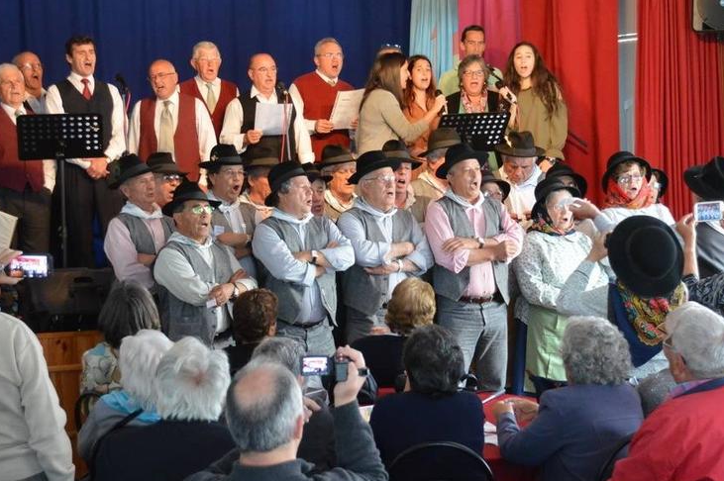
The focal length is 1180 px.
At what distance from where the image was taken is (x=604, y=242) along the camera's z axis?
4.45m

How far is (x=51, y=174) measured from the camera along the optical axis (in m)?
7.42

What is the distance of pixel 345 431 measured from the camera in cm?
271

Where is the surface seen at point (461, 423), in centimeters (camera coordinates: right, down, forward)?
(30, 56, 361)

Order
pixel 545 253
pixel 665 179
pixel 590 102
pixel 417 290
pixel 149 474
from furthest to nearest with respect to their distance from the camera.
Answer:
pixel 590 102
pixel 665 179
pixel 545 253
pixel 417 290
pixel 149 474

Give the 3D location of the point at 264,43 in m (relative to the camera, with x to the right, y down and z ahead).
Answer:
(-0.84, -1.71, 10.22)

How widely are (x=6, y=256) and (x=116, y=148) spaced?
335 cm

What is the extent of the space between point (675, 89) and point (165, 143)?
3837mm

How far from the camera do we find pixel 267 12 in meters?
10.2

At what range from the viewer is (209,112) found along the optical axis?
27.1 feet

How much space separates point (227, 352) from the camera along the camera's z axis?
4.62m

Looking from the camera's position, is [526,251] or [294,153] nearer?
[526,251]

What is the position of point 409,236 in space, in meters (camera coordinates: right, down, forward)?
(0.25, -0.02, 6.20)

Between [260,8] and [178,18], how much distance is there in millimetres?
717

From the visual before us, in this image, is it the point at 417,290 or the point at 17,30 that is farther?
the point at 17,30

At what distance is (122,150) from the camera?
776cm

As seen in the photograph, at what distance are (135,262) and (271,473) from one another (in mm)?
3633

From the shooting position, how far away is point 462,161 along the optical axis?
6.18m

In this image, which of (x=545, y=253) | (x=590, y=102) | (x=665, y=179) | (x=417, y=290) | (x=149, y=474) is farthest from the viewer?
(x=590, y=102)

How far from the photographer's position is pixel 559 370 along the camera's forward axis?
592 cm

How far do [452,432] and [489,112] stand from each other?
16.3ft

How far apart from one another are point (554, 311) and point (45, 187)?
3346 mm
